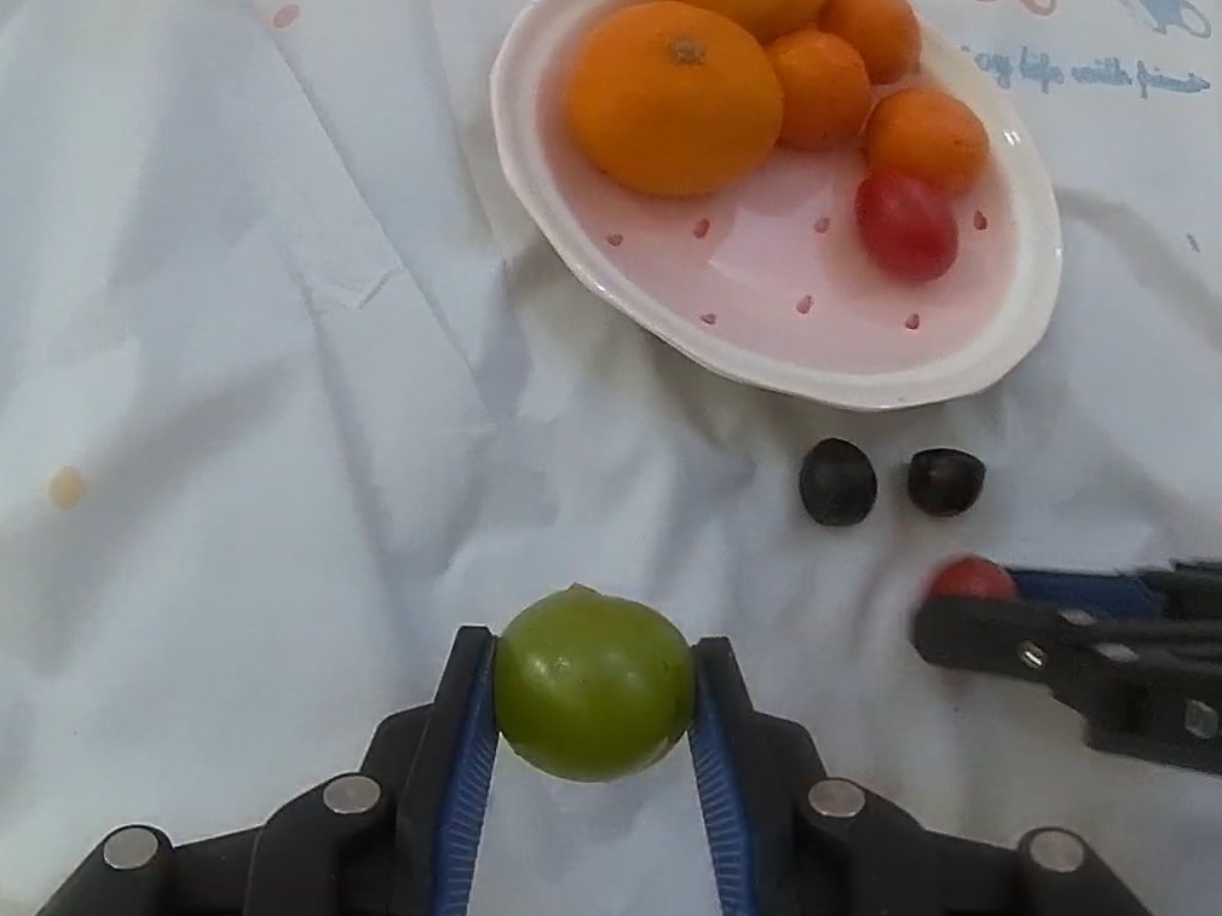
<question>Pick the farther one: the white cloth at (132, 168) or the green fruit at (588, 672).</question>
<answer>Looks like the white cloth.</answer>
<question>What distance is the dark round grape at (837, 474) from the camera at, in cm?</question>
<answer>Maybe 19.2 cm.</answer>
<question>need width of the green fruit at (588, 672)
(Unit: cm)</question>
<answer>About 3.1 cm, judging by the image.</answer>
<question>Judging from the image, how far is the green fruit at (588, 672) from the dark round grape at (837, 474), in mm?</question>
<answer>They're about 113 mm apart.</answer>
